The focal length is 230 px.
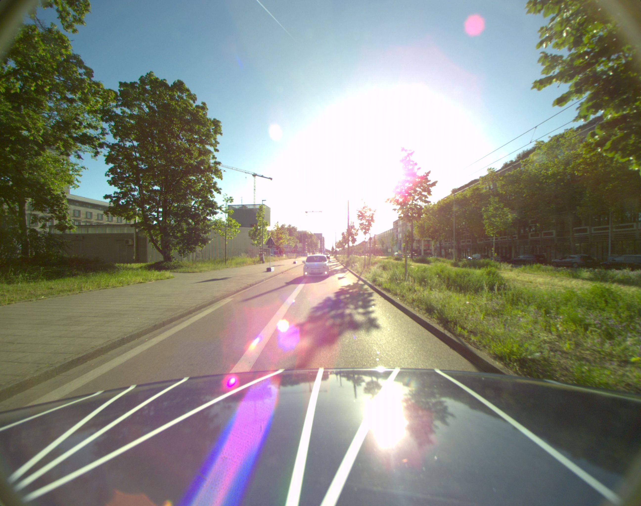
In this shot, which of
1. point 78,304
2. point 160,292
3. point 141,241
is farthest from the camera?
point 141,241

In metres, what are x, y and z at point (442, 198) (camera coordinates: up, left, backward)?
(15.20, -32.17, -59.95)

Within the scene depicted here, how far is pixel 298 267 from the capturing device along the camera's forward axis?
85.6ft

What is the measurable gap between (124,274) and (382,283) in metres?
13.8

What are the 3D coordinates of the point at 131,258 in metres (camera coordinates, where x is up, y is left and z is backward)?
(-0.34, 19.52, -23.04)

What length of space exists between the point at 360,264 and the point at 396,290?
1351 cm

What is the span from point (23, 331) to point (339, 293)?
8192 millimetres

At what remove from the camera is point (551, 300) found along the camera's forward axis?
5.79 metres

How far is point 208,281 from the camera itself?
12.7 m

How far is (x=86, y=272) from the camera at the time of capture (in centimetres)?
1279

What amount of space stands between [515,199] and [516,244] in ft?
29.2

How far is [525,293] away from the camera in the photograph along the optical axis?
703 centimetres

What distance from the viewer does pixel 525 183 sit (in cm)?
3042

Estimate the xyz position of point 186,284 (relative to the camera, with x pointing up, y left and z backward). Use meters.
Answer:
(-1.46, 6.91, -11.53)

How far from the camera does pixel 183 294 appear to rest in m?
8.69

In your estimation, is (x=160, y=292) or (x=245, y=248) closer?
(x=160, y=292)

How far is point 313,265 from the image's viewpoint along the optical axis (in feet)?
46.7

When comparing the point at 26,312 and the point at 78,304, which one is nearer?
the point at 26,312

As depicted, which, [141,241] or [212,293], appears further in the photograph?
[141,241]

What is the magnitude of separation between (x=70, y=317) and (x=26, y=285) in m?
7.32

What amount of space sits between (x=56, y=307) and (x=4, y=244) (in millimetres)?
7842

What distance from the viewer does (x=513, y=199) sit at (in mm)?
37942

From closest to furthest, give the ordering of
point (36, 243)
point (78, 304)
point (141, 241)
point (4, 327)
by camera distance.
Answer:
point (4, 327), point (78, 304), point (36, 243), point (141, 241)
